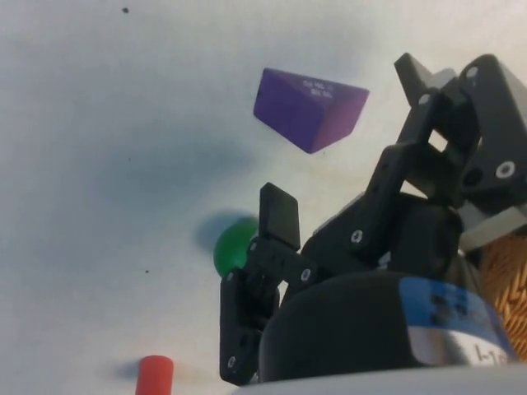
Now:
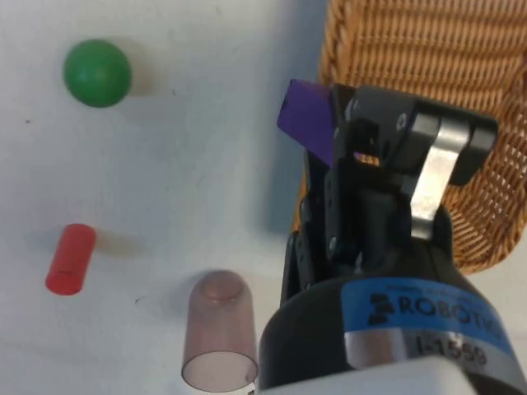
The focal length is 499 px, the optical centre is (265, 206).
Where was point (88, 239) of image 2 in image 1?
[169, 375]
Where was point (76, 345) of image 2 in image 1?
out of view
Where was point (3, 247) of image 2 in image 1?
[71, 368]
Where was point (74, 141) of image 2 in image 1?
[187, 292]
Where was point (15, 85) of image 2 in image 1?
[147, 242]
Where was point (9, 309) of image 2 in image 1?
out of view
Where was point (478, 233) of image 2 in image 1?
out of view
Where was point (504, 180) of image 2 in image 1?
out of view
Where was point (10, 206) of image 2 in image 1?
[95, 336]
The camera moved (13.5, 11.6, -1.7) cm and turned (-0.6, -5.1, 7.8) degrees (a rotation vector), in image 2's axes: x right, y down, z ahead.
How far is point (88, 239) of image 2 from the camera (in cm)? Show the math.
Match in image 1: (169, 375)
Lens distortion: small
With the camera's turn undone = (169, 375) rotated by (0.6, 5.1, -7.8) degrees = (238, 376)
Parallax in x = 238 - 88 = 150 px
Pixels from centre = 238 - 265 = -27 px
Depth = (focal length · move right - pixels from centre · move ahead) / parallax = (499 · 13.5 - (-27) · (-1.7)) / 150 = (6736.5 - 45.9) / 150 = 6690.6 / 150 = 44.6 cm
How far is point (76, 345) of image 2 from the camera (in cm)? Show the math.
Match in image 1: out of view, so can't triangulate
Depth by eye ≈ 57.4 cm
